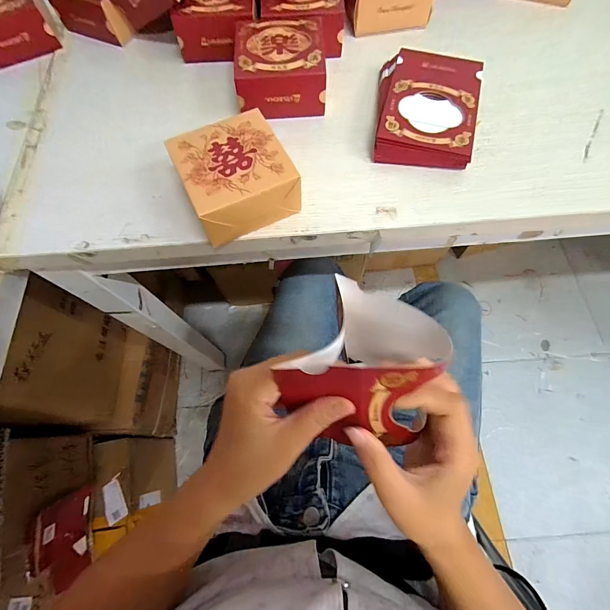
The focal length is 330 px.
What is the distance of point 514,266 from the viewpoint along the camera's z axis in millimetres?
1230

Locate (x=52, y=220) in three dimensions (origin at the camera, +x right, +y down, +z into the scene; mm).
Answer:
(-274, -91, 355)

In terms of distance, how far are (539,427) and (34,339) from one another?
1199mm

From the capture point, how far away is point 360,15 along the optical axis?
0.438m

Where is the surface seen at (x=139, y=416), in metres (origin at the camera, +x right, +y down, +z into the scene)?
(-0.371, 0.251, 0.735)

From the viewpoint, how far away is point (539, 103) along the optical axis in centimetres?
40.5

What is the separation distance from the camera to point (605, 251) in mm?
1123

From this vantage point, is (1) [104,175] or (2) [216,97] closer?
(1) [104,175]

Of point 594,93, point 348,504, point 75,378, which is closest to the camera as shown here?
point 348,504

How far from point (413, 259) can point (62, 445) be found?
103.0cm

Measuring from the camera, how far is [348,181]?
36.9 cm

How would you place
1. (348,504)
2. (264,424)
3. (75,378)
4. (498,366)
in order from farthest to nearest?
(498,366) → (75,378) → (348,504) → (264,424)

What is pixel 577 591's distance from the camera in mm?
807

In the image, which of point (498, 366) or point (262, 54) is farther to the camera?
point (498, 366)

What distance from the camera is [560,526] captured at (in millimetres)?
843

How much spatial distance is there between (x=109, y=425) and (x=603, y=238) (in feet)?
5.094

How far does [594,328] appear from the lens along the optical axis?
1.025 metres

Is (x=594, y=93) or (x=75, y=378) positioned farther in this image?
(x=75, y=378)

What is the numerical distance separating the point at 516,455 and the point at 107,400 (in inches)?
41.04

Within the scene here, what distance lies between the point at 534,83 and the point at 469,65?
0.095 m

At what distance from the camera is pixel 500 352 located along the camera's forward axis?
1.024m

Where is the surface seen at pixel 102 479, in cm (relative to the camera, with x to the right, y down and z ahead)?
(-41.5, 35.8, 66.8)

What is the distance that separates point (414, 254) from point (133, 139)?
0.900 metres
